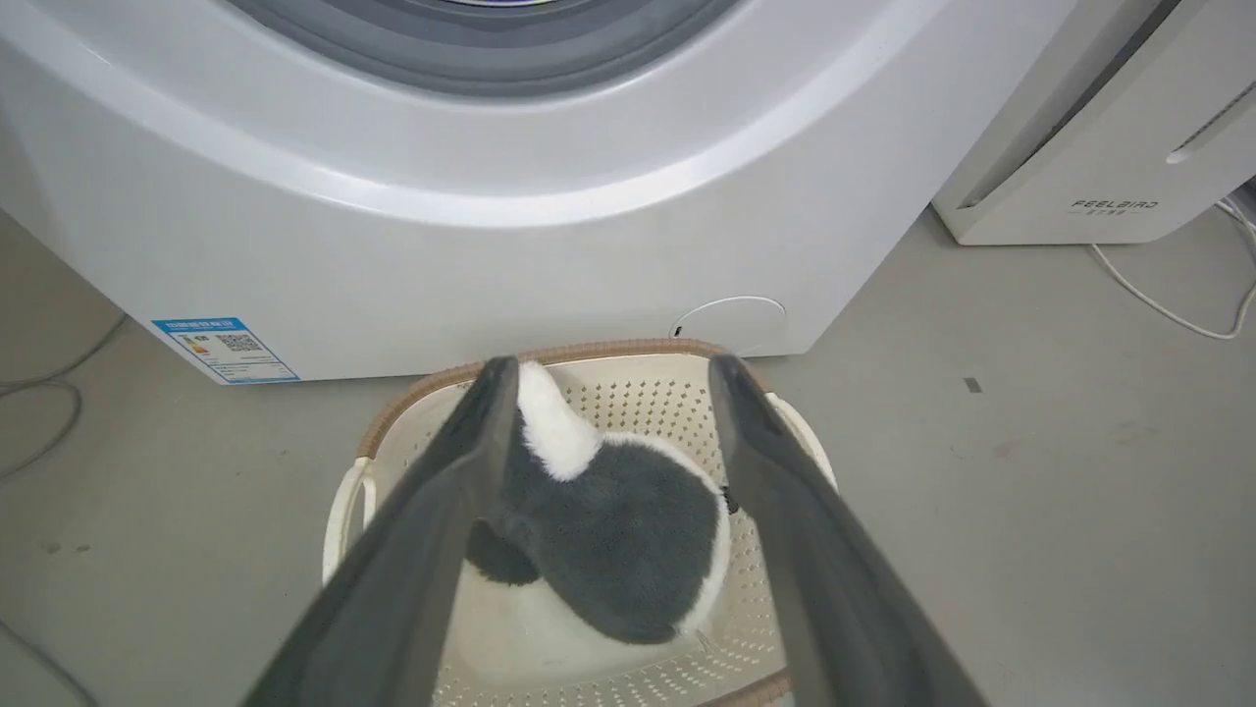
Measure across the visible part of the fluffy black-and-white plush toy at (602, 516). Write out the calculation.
Actual span ≈ 12.6 cm
Edges: (563, 599), (642, 435)
Span in pixels = √((642 − 563)² + (599 − 435)²) = 182 px
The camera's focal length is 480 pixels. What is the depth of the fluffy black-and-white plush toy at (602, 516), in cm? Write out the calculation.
Distance = focal length × actual span ÷ span in pixels = 480 × 12.6 ÷ 182 = 33.2 cm
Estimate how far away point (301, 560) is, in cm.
41.2
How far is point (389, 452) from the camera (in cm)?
33.4
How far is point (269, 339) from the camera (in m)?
0.41
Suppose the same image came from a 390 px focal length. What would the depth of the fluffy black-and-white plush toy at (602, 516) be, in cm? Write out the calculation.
Distance = focal length × actual span ÷ span in pixels = 390 × 12.6 ÷ 182 = 27.0 cm
